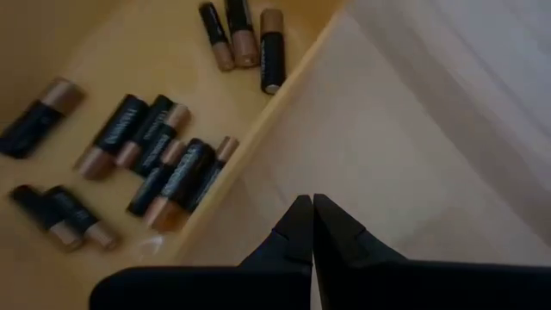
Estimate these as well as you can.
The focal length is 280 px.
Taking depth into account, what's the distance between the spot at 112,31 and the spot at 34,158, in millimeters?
83 mm.

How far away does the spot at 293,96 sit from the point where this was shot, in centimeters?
16.8 cm.

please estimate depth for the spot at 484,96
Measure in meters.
0.168 m.

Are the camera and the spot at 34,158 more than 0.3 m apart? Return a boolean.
False

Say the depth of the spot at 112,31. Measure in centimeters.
16.4 cm.

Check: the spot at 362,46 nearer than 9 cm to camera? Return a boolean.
False

